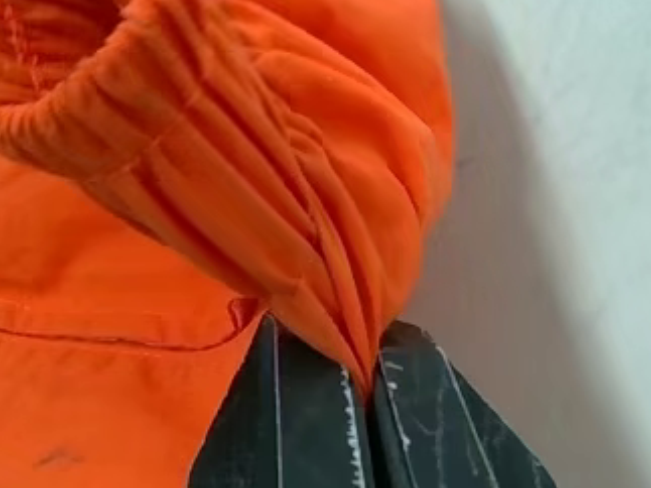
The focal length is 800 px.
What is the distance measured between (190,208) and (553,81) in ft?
0.389

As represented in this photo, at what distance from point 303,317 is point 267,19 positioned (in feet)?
0.160

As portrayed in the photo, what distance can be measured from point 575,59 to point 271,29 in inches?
3.38

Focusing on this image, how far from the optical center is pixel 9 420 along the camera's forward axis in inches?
6.14

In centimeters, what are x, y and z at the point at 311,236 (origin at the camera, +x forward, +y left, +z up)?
(7.2, 0.1, 0.1)

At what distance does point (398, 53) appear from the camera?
0.113m

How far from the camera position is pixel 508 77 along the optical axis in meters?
0.169

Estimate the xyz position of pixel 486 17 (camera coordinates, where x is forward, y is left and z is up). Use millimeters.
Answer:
(181, -36, 50)

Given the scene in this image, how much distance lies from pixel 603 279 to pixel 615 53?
51 millimetres

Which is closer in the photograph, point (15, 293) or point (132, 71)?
point (132, 71)

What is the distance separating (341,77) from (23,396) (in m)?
0.101

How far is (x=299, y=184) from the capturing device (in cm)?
7.0

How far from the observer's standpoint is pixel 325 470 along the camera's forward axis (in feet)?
0.204

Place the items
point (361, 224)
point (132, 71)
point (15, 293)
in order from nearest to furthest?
point (132, 71) < point (361, 224) < point (15, 293)

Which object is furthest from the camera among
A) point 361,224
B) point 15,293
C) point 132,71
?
point 15,293

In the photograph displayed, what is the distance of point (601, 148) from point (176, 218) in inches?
4.31

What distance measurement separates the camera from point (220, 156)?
6.4 centimetres

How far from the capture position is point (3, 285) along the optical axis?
0.555ft

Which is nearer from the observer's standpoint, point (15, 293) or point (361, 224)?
point (361, 224)

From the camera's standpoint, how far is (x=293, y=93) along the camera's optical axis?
9.4 cm

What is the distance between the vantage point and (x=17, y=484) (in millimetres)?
151

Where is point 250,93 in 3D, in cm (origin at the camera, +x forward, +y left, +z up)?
(6.5, 0.6, 1.2)
